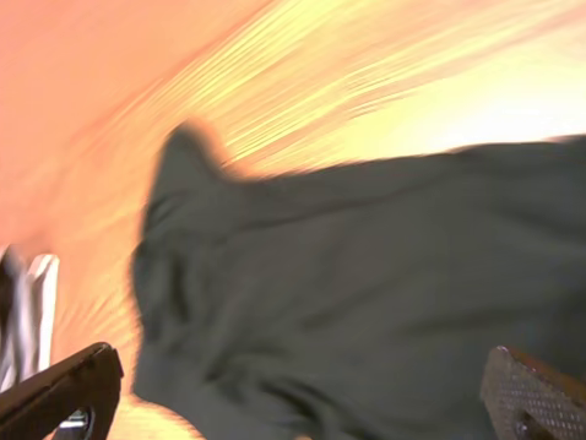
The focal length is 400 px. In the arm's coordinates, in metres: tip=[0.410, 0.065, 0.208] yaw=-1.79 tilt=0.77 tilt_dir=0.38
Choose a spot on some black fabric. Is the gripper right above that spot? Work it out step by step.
Black fabric: at (336, 282)
Spot straight below the gripper: (450, 317)
Error right in the picture: about -0.091 m
Error up in the picture: about 0.026 m
Picture right, in the arm's axes = (cos(yaw), sin(yaw)) = (cos(-1.79), sin(-1.79)) = (-0.217, -0.976)
Picture up, in the arm's axes = (-sin(yaw), cos(yaw)) = (0.976, -0.217)
Move = error right * picture right + error up * picture up = -0.091 * (-0.217, -0.976) + 0.026 * (0.976, -0.217) = (0.045, 0.083) m
New position = tip + move = (0.410, 0.065) + (0.045, 0.083) = (0.455, 0.148) m
Length of the move = sqrt(0.045^2 + 0.083^2) = 0.094 m
Lined up (within 0.02 m)? 0.094 >= 0.02, so no
